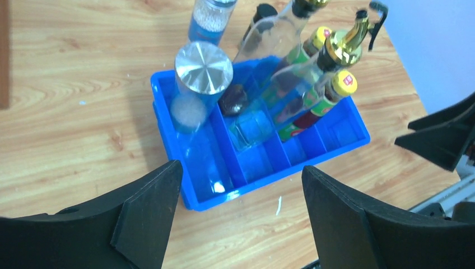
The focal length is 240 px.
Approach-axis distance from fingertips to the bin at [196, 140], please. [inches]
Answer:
6.9
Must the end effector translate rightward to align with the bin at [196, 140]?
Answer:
No
